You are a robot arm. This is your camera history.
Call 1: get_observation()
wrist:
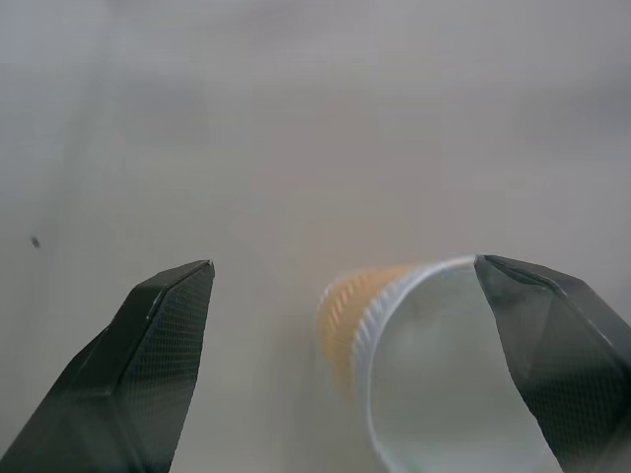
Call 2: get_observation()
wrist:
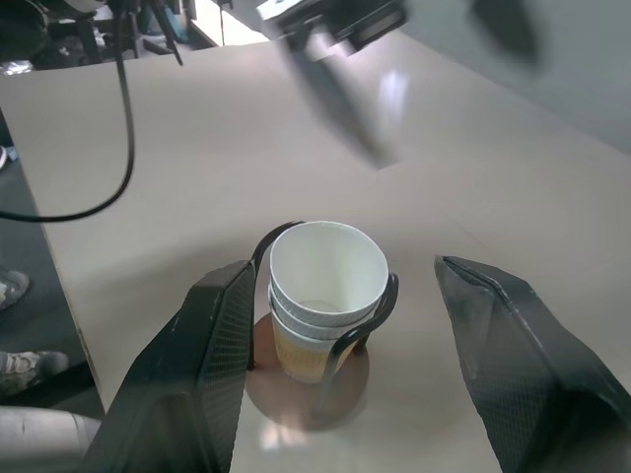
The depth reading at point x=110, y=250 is 37.4 cm.
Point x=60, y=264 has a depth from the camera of 35.7 cm.
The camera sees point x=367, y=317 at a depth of 21.7 cm.
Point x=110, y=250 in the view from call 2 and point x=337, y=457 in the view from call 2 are 27.6 cm apart.
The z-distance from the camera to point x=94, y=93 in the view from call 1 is 16.0 cm.
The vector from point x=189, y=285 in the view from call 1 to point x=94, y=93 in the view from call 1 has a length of 12.1 cm.
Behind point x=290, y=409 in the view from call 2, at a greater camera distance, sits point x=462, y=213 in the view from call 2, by 17.6 cm.
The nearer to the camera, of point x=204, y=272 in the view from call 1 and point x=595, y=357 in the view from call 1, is point x=595, y=357 in the view from call 1.
